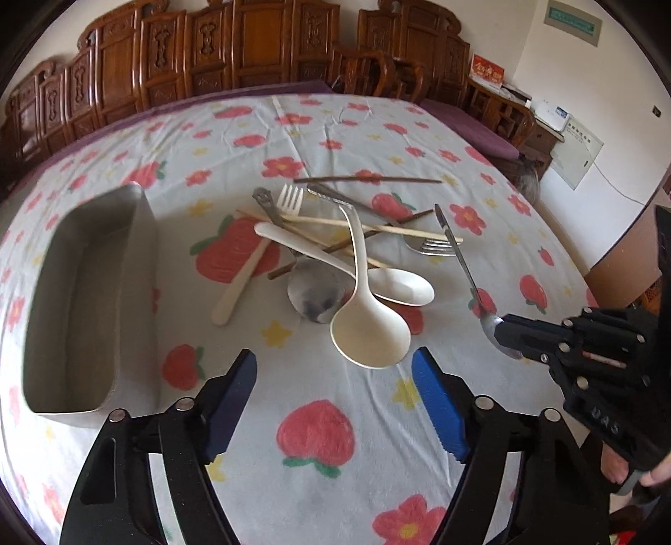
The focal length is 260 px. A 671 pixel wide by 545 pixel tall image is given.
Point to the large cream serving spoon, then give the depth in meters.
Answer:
[369, 330], 0.177 meters

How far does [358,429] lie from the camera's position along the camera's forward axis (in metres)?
0.151

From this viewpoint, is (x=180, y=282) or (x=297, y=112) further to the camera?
(x=297, y=112)

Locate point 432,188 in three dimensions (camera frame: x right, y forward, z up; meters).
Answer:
(0.132, 0.317, 0.132)

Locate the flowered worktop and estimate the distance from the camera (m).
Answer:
[377, 419], 0.156 m

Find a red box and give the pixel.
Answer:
(486,69)

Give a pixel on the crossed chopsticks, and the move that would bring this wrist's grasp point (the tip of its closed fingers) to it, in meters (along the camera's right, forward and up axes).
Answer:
(369, 228), offset (0.034, 0.115, 0.090)

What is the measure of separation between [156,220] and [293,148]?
21.1 cm

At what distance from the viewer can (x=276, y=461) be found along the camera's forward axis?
0.133 metres

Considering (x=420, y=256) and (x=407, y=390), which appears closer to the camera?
(x=407, y=390)

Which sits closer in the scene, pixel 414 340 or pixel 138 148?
pixel 414 340

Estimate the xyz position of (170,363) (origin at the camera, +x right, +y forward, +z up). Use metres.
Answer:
(-0.121, 0.155, -0.057)

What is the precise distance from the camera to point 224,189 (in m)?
0.263

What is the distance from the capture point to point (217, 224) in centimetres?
23.2

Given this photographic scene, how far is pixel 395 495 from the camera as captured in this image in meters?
0.126

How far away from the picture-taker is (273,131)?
357mm

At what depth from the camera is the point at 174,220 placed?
22.9 cm

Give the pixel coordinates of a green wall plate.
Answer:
(575, 21)

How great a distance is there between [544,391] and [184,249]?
1.231 ft

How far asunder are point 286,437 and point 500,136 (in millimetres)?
1485

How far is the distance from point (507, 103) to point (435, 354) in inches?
55.51

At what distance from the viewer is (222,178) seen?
0.899ft

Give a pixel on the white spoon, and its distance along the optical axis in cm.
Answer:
(399, 285), 21.1 cm
